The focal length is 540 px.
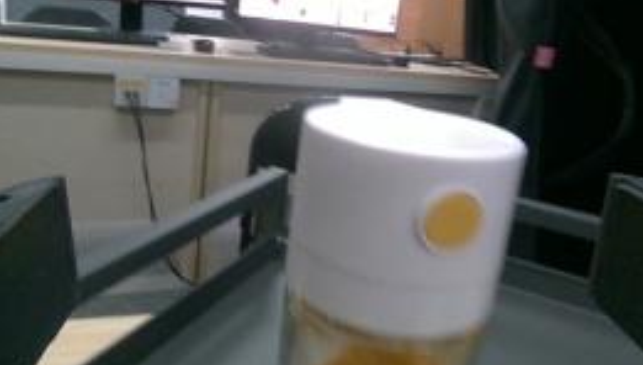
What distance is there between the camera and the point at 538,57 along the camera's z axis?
1.469m

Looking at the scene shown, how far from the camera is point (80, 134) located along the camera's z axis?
4.570 ft

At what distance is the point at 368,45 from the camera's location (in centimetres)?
195.1

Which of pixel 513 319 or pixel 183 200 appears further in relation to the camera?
pixel 183 200

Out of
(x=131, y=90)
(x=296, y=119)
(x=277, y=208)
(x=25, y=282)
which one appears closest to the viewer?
(x=25, y=282)

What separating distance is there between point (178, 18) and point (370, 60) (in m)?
0.716

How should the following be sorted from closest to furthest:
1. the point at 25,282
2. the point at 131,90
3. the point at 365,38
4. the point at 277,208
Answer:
the point at 25,282 < the point at 277,208 < the point at 131,90 < the point at 365,38

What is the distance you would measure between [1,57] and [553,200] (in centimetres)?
153.3

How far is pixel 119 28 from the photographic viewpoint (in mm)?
1740

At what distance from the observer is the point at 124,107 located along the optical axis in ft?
4.642

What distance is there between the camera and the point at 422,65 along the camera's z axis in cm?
189.9

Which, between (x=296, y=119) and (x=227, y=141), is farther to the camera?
(x=227, y=141)

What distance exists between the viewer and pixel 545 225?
13.85 inches

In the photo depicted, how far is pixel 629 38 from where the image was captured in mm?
1414

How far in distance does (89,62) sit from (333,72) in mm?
695

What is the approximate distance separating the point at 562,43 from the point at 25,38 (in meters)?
1.427

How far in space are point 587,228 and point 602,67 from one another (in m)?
1.295

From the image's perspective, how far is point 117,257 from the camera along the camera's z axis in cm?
21.2

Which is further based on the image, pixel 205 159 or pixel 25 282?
pixel 205 159

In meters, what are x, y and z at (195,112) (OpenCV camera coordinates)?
(-0.359, -0.200, 1.499)

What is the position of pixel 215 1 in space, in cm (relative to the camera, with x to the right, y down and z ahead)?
(-35.5, -60.5, 174.3)

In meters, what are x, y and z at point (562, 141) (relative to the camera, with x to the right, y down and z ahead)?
(0.673, -0.116, 1.555)

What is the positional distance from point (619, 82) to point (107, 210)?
142.0 centimetres
